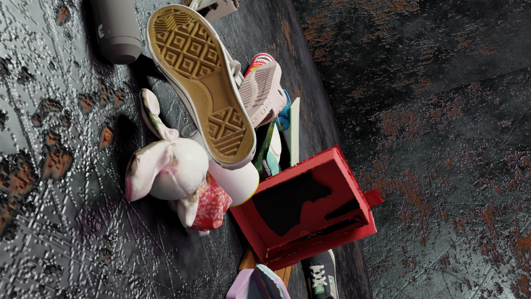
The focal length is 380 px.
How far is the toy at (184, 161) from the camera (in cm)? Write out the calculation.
Edge pixels: (140, 100), (232, 202)
Actual size across the view ~ 16.2 cm
Size in the image = sqrt((232 - 140)**2 + (202 - 100)**2) = 137 px
Distance from the camera = focal length * actual size / size in the image = 380 * 16.2 / 137 = 44.9 cm
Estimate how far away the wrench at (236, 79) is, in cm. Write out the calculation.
Edge pixels: (216, 33), (258, 126)
Actual size across the view ~ 20.0 cm
Size in the image = sqrt((258 - 216)**2 + (126 - 33)**2) = 102 px
Distance from the camera = focal length * actual size / size in the image = 380 * 20.0 / 102 = 74.5 cm
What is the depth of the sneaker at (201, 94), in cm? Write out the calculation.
Edge pixels: (161, 7), (251, 160)
Actual size across the view ~ 23.7 cm
Size in the image = sqrt((251 - 161)**2 + (160 - 7)**2) = 178 px
Distance from the camera = focal length * actual size / size in the image = 380 * 23.7 / 178 = 50.6 cm
